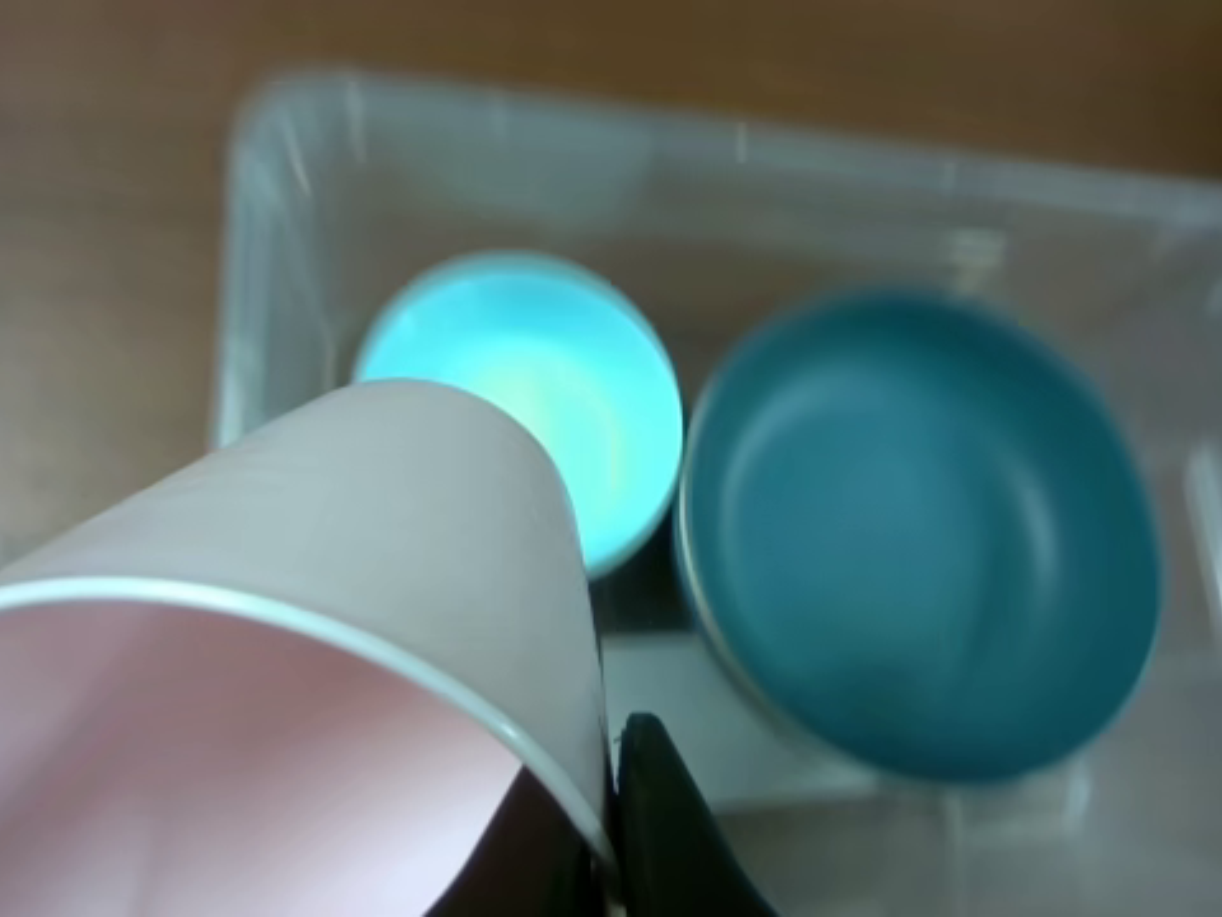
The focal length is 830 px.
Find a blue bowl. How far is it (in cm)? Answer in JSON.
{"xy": [920, 556], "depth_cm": 37.2}
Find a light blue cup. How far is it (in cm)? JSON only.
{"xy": [505, 327], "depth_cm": 33.7}
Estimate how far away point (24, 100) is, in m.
0.345
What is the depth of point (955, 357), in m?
0.364
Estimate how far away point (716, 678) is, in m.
0.362
